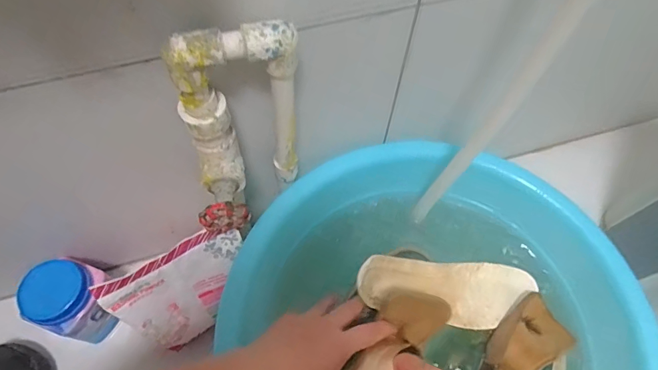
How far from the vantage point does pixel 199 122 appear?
0.35 metres

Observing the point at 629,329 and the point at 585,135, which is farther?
the point at 585,135

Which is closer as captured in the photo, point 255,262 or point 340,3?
point 340,3

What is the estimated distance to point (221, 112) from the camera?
0.36m

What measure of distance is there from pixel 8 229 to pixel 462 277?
24.19 inches

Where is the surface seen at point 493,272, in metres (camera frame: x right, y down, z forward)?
(0.212, 0.112, 0.532)

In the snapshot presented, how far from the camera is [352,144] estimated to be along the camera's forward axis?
512mm

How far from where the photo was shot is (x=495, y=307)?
515 millimetres

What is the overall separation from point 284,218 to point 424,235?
206mm

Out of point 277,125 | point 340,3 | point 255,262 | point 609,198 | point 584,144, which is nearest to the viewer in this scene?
point 340,3

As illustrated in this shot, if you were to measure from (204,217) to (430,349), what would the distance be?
316mm

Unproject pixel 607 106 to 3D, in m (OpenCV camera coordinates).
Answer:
(0.529, -0.148, 0.784)

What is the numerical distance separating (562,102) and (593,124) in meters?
0.07

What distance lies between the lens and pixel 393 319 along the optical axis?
431 mm

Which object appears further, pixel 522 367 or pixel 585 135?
pixel 585 135

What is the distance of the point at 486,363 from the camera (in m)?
0.48

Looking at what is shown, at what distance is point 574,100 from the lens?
2.624 ft

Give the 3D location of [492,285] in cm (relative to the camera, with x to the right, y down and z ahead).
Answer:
(20.8, 12.8, 52.8)

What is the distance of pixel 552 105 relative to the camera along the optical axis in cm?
80.6

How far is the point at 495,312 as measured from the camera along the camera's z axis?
512mm

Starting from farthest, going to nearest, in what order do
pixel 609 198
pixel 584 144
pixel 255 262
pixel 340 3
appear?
pixel 584 144 → pixel 609 198 → pixel 255 262 → pixel 340 3

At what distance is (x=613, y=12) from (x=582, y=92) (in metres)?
0.15

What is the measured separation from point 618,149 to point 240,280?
72.7 cm
